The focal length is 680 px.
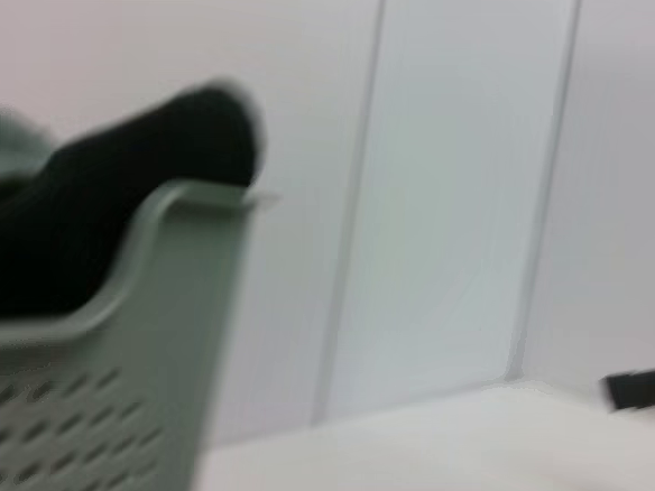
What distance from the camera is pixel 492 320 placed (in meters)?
0.814

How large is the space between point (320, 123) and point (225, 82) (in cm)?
9.8

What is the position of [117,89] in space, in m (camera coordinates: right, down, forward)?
(-0.133, -0.099, 0.435)

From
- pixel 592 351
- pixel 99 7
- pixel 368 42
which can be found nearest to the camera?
pixel 99 7

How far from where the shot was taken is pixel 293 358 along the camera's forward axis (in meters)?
0.593

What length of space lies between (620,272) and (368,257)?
1.089 ft

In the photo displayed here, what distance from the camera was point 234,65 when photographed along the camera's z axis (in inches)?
19.41

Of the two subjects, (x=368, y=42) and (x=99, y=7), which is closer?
(x=99, y=7)

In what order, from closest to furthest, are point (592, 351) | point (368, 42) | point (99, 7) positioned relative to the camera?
point (99, 7) → point (368, 42) → point (592, 351)

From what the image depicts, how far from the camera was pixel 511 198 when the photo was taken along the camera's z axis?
31.23 inches

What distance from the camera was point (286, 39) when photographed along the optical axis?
0.522 metres

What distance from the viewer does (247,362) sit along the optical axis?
55.9cm

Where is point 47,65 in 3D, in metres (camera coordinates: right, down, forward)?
(-0.164, -0.106, 0.404)

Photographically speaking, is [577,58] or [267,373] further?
[577,58]

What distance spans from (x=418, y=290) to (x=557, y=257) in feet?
0.727

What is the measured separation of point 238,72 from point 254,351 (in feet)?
0.733

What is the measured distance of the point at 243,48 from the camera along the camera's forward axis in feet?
1.628

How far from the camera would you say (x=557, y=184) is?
0.826 meters

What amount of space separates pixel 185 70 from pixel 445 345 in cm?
43.7

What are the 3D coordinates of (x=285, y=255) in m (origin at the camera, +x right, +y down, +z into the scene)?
(-0.035, 0.008, 0.566)

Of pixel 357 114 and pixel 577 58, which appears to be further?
pixel 577 58

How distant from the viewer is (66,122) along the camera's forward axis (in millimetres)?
417

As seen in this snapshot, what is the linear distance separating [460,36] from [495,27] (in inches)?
2.37
